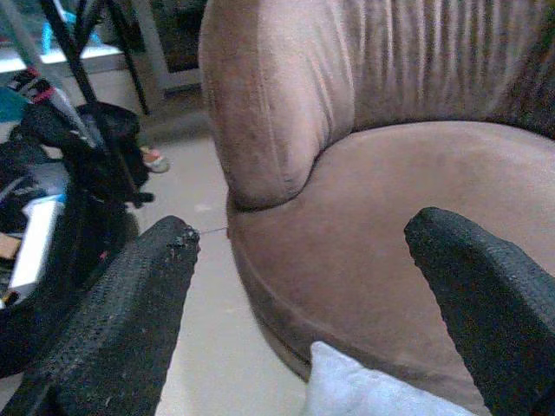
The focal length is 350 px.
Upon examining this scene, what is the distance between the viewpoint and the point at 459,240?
3.23 inches

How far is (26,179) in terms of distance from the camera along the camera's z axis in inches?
37.62

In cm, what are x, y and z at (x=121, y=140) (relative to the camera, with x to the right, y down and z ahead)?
(-48.9, -21.6, 108.7)

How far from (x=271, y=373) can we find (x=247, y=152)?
52.1cm

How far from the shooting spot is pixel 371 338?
45.0cm

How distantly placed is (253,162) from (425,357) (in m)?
0.339

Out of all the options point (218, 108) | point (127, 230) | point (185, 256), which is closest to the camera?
point (185, 256)

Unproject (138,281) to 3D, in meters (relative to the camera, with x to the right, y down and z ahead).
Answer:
(-0.028, 0.014, 0.070)

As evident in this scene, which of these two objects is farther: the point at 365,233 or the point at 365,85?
the point at 365,85

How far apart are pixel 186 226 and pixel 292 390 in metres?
0.755

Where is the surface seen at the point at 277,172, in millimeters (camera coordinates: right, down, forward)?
(-3, -58, 532)

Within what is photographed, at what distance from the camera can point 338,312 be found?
46.8 centimetres

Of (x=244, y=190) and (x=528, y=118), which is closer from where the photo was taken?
(x=244, y=190)

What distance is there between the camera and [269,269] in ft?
1.738

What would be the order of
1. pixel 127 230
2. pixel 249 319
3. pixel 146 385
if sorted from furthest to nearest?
pixel 127 230 → pixel 249 319 → pixel 146 385

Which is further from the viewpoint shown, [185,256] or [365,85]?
[365,85]

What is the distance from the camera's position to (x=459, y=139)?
693 millimetres

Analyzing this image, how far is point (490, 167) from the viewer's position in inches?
24.26

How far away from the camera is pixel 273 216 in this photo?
58.5 cm

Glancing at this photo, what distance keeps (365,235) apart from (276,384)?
43.4 centimetres

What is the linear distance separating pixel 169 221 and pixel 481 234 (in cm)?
7.9

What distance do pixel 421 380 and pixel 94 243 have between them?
0.812 metres

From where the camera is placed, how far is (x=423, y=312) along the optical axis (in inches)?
17.54
